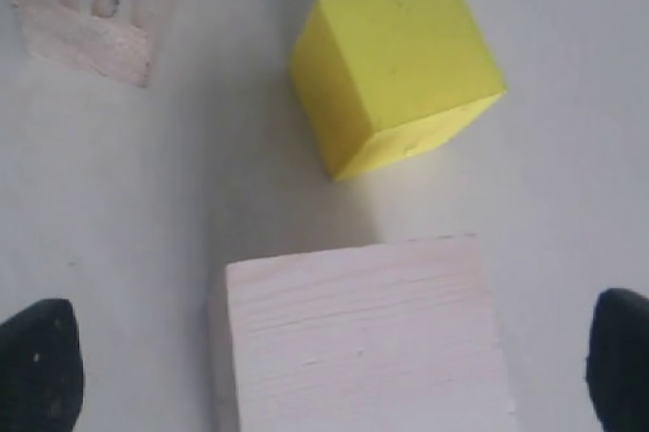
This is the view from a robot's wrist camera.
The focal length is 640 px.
Is the large pale wooden cube at (360, 363) close enough for the gripper's fingertips, given they can travel 5 cm at most?
A: No B: Yes
-> A
in the photo, which way should the gripper shift sideways to get in line with the yellow cube at (395, 70)?
A: right B: left
-> A
To get the yellow cube at (395, 70) to the large pale wooden cube at (360, 363), which way does it have to go in the frame: down or up?
A: down B: up
-> A
Would going 20 cm forward leave the gripper's fingertips short of the yellow cube at (395, 70)?
A: Yes B: No
-> B
